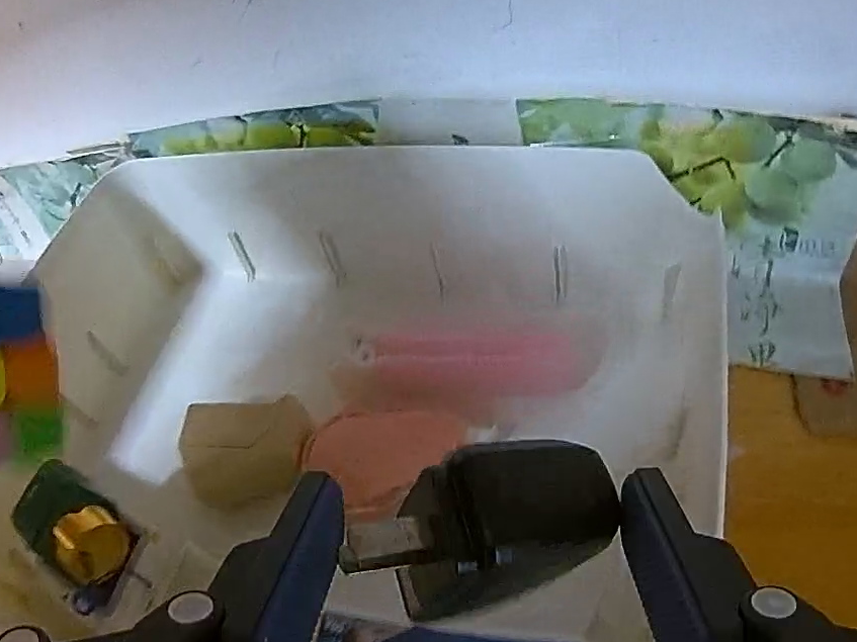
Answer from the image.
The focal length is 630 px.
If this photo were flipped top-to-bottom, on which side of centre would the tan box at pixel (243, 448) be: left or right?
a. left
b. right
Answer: a
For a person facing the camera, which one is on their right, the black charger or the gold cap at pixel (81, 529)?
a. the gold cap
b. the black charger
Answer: a
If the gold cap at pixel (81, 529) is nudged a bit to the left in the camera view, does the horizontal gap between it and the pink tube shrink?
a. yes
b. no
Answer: b
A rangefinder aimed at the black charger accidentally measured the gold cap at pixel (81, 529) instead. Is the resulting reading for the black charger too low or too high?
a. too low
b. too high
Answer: b
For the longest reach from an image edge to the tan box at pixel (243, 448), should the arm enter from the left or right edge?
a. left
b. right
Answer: b
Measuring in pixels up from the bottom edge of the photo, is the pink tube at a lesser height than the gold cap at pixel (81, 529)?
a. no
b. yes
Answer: a
